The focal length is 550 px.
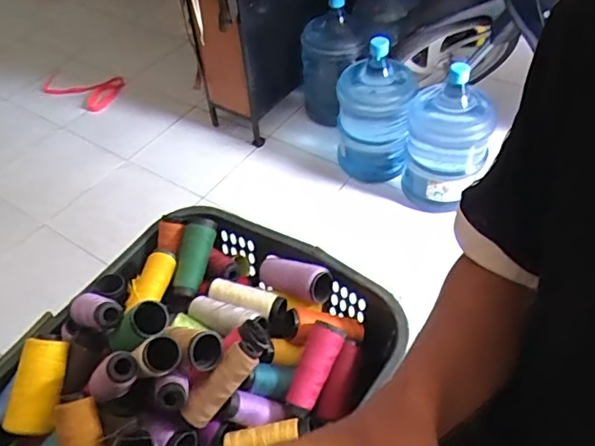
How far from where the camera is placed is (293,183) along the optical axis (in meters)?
1.993

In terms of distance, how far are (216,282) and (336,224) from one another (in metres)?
1.200

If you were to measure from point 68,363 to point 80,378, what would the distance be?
0.038m

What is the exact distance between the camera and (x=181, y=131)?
2196 millimetres

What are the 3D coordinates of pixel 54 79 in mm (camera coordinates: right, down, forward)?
(-1023, -605, 2303)

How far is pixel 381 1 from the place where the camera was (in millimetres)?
2088

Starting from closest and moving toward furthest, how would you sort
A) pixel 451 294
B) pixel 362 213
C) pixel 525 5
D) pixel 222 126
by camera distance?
pixel 451 294
pixel 525 5
pixel 362 213
pixel 222 126

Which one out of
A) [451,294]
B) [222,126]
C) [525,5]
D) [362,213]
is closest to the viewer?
[451,294]

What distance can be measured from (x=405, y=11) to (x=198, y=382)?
5.892ft

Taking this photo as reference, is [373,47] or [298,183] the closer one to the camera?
[373,47]

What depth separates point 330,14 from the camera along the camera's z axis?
1903mm

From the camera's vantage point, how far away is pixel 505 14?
1.663 m

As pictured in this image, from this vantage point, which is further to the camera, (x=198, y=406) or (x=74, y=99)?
(x=74, y=99)

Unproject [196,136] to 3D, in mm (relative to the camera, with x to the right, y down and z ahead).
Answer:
(-399, -343, 2164)

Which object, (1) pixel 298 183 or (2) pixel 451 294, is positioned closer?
(2) pixel 451 294

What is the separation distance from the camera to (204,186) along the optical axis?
197.1cm

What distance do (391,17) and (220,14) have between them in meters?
0.682

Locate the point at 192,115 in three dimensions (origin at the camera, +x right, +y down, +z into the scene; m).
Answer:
(-0.437, -0.448, 2.271)

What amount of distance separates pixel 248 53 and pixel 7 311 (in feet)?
3.824

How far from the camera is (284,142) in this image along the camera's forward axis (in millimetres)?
2103

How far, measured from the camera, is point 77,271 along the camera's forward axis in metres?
1.762

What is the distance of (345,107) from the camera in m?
1.903

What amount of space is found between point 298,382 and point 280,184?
1.358 m
